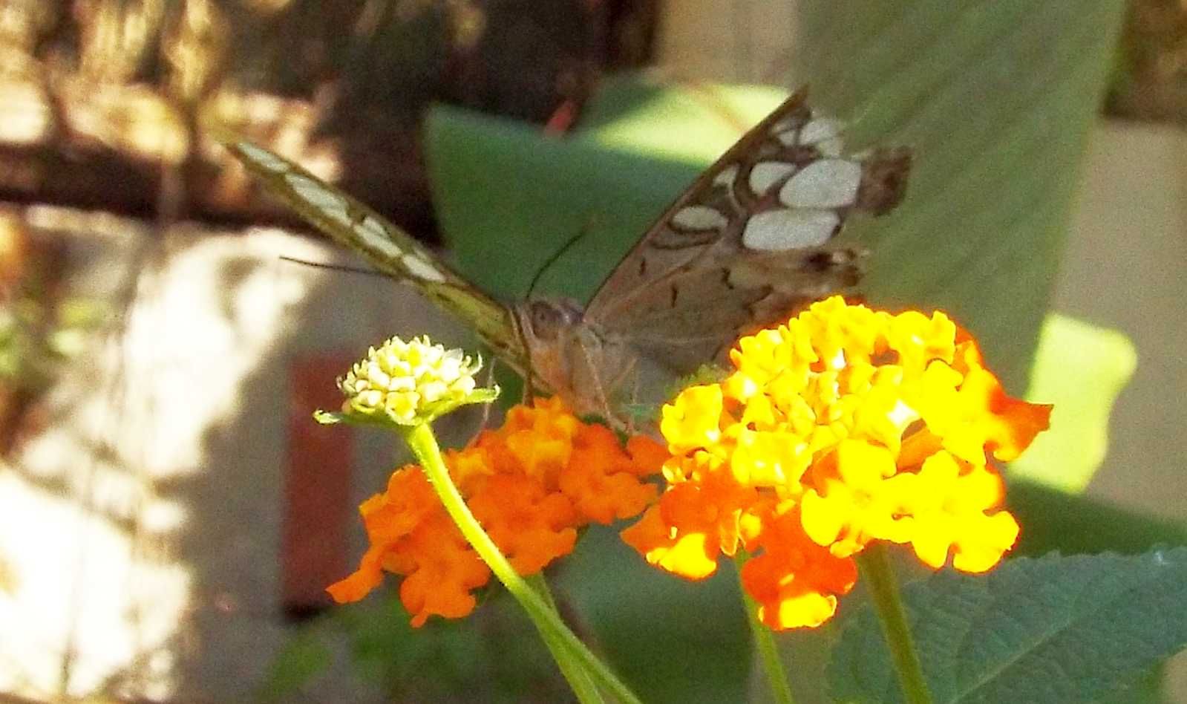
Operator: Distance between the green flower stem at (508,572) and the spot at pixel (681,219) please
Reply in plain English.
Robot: The straight-line distance between the green flower stem at (508,572) and the spot at pixel (681,219) is 86 mm.
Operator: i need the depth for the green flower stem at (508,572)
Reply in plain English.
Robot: The camera is separated from the green flower stem at (508,572) by 150 mm.
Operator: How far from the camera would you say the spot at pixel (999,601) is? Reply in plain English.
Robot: The depth at the spot at pixel (999,601) is 167 mm.
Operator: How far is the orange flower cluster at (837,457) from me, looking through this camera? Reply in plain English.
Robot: The z-distance from the camera to the orange flower cluster at (837,457) is 151 mm.
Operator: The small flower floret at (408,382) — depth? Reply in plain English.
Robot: The z-distance from the camera to the small flower floret at (408,382) is 154 mm.
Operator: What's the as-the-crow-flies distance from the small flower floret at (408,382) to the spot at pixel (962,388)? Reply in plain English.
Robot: Taking depth into account, the small flower floret at (408,382) and the spot at pixel (962,388) are 43 mm apart.
